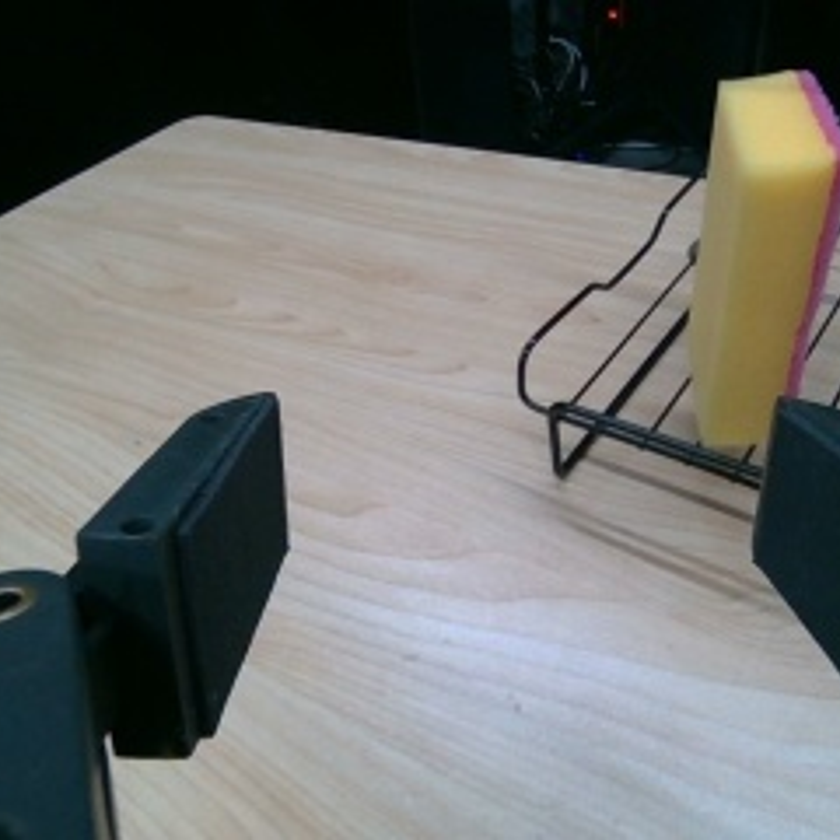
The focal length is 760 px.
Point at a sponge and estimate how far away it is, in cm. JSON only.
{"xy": [778, 145], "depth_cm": 21.5}
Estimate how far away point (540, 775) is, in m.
0.23
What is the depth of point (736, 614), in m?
0.27
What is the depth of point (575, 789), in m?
0.23
